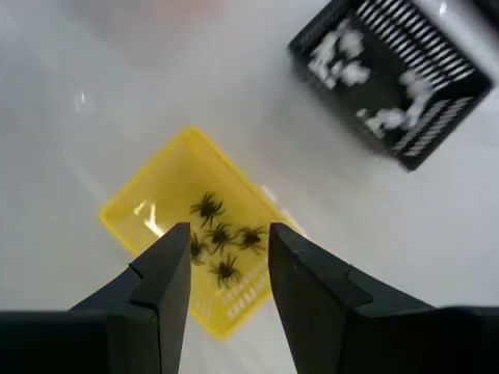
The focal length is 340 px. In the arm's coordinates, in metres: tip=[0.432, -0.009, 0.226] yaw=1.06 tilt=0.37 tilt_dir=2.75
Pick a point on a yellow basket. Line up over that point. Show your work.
Yellow basket: at (147, 203)
Where the gripper would land: (226, 206)
Gap right in the picture ≈ -0.078 m
Gap up in the picture ≈ 0.003 m
Picture right, in the arm's axes = (cos(yaw), sin(yaw)) = (cos(1.06), sin(1.06)) = (0.489, 0.872)
Picture up, in the arm's axes = (-sin(yaw), cos(yaw)) = (-0.872, 0.489)
Move = gap right * picture right + gap up * picture up = -0.078 * (0.489, 0.872) + 0.003 * (-0.872, 0.489) = (-0.041, -0.067) m
Target = tip + move = (0.432, -0.009) + (-0.041, -0.067) = (0.391, -0.076) m
Distance to move = sqrt((-0.041)^2 + (-0.067)^2) = 0.079 m
Lined up before the move (within 0.02 m)? 0.079 >= 0.02, so no
